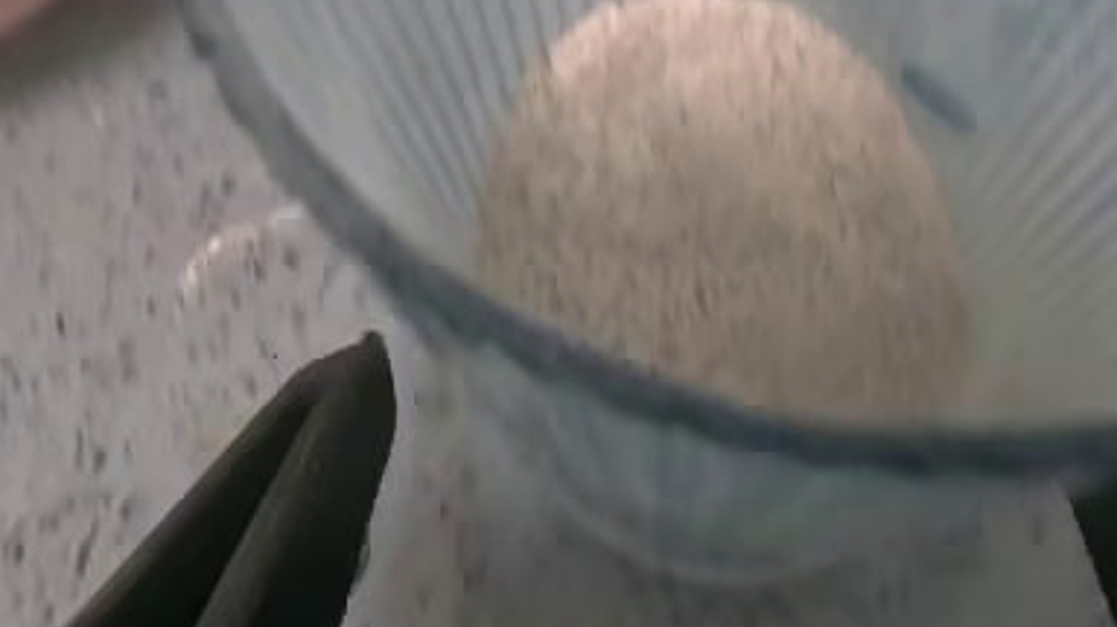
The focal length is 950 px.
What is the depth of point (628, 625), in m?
0.145
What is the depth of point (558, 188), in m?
0.160
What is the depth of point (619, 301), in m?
0.155
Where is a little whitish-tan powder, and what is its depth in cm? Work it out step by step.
Position in the image: (718, 231)
Endpoints: (515, 110), (960, 277)
Size in the image = √((960 - 515)² + (277 - 110)²) = 475 px
True size ≈ 8.0 cm
Depth = focal length × true size / size in the image = 950 × 8.0 / 475 = 16.0 cm
